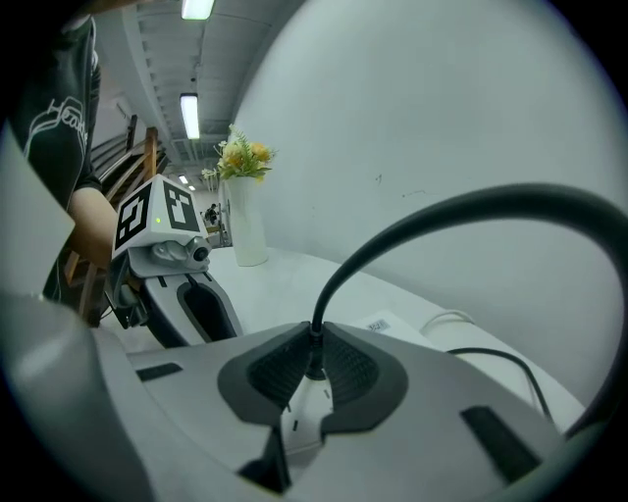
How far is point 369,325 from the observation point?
0.499 feet

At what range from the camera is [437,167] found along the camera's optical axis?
19.1cm

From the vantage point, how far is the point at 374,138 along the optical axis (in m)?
0.270

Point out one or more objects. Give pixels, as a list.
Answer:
- cord [510,195]

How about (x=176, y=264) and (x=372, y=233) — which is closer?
(x=176, y=264)

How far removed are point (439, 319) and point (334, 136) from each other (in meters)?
0.484

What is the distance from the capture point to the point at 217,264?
42.7cm

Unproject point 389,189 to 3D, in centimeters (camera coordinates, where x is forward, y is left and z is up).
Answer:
(27.6, -15.4, 12.6)

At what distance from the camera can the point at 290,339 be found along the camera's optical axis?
0.081 m

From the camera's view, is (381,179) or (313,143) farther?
(313,143)

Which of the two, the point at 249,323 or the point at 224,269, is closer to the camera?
the point at 249,323

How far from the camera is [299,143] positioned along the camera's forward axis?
0.488 metres

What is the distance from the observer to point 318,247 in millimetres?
509

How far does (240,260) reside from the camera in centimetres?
40.3

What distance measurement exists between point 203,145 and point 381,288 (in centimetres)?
394.9

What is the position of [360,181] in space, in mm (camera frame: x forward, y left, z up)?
(328, -110, 165)

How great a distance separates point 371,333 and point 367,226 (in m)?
0.292

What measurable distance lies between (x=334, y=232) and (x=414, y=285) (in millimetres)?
256
